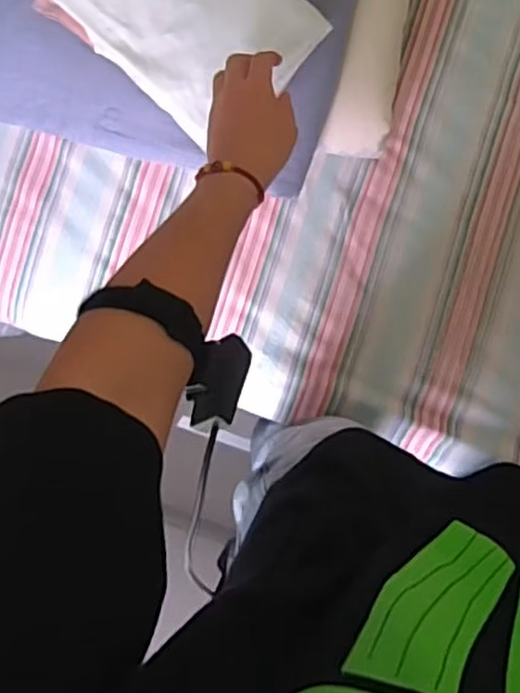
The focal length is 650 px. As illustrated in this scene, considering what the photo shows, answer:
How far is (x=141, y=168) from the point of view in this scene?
95.5 centimetres

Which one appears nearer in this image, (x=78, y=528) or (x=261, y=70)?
(x=78, y=528)

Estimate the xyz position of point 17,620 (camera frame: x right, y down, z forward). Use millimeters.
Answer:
(-111, 121, 332)

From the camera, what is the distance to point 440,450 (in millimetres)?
988

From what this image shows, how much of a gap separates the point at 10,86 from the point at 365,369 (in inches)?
24.02

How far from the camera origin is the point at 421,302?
96.3 centimetres

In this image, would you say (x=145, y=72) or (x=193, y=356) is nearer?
(x=193, y=356)

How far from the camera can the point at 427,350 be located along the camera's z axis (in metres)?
0.970

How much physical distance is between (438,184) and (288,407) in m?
0.403

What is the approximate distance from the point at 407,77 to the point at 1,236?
26.18 inches

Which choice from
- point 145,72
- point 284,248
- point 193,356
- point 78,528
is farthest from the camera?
point 284,248

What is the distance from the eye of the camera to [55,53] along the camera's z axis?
69.9cm

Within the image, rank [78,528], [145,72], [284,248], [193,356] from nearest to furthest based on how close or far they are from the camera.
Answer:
[78,528] < [193,356] < [145,72] < [284,248]

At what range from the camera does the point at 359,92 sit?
29.24 inches

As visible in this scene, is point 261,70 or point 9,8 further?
point 9,8

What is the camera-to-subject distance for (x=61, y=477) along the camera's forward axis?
0.357 metres

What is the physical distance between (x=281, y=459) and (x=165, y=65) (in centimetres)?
43.4

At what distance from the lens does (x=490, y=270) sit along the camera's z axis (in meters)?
0.957

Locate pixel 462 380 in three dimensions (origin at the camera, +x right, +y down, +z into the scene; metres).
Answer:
(0.303, 0.041, 0.975)

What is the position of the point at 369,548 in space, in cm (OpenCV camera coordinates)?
(6.7, 11.6, 41.6)

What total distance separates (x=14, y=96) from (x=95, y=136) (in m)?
0.105

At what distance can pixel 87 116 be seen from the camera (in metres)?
0.728

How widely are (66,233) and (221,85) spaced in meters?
0.467
